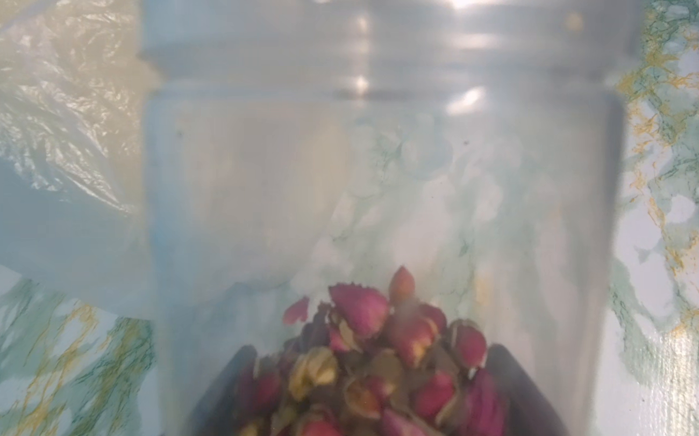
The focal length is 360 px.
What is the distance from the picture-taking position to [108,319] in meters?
0.37

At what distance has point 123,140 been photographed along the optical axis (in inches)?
5.28

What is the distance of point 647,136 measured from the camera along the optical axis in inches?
13.40

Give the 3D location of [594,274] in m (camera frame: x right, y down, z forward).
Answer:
(0.201, 0.041, 0.296)

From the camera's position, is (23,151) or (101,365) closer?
(23,151)

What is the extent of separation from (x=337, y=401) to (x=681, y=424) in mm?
235

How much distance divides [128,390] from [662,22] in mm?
682

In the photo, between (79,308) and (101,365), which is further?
(79,308)

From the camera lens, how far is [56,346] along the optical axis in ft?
1.22

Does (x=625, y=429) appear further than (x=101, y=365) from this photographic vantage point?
No

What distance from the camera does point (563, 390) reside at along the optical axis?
27.0 centimetres

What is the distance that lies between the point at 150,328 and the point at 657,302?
0.42 m

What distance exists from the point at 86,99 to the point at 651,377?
35.8 cm

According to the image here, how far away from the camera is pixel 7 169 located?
0.13 m

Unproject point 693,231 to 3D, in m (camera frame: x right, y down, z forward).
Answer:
(0.288, 0.010, 0.293)

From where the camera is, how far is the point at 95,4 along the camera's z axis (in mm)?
119

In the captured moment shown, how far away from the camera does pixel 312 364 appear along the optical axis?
0.21 metres
